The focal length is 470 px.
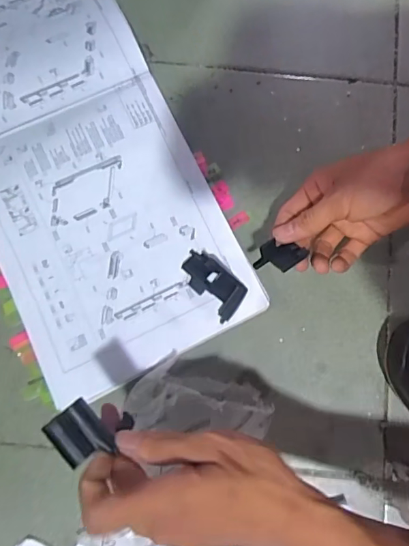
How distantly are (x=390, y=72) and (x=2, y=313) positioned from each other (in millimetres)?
466

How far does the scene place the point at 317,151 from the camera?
474mm

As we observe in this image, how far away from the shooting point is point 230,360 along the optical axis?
1.457 feet

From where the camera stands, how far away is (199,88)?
0.493m

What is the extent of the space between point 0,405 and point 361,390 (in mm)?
329

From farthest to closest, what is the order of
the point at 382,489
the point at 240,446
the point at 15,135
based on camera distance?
the point at 15,135 → the point at 382,489 → the point at 240,446

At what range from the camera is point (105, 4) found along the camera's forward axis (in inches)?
18.62

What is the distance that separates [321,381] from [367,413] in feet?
0.166

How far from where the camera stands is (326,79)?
485 millimetres

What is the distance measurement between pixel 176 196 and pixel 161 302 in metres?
0.102

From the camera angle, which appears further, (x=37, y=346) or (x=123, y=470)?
(x=37, y=346)

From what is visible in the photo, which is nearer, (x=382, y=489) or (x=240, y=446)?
(x=240, y=446)

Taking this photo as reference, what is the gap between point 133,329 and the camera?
0.437 meters

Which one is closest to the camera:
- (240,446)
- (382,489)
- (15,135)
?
(240,446)

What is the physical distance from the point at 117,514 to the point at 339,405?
232mm

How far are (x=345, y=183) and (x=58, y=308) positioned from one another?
0.278m

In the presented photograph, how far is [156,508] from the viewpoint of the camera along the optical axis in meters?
0.279

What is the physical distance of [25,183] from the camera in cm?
45.0

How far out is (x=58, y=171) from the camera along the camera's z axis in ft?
1.482

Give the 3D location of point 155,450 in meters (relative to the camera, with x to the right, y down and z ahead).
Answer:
(-0.029, 0.111, 0.307)

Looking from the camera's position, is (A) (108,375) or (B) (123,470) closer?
(B) (123,470)

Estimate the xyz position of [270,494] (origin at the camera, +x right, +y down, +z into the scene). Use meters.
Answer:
(0.041, 0.133, 0.285)

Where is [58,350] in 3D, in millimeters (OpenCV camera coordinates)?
(-128, 68, 438)
